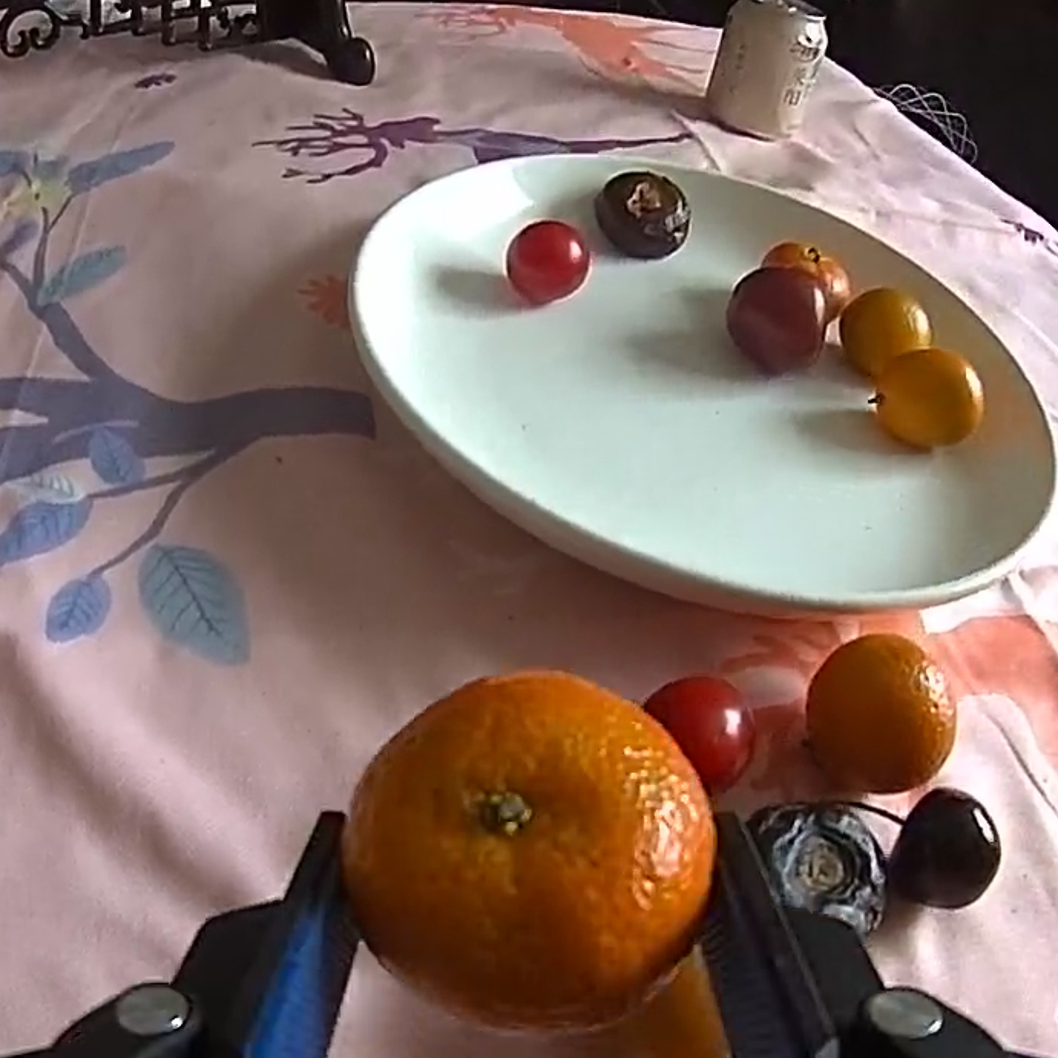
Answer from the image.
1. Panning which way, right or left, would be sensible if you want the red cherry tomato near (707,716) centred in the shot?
right
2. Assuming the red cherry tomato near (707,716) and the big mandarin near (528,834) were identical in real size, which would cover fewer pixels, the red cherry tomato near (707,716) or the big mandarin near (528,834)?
the red cherry tomato
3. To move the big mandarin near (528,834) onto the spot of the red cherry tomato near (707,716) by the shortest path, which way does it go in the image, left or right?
right
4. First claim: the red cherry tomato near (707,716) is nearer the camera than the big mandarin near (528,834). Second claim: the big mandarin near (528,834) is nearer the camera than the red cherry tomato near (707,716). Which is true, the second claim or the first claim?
the second claim
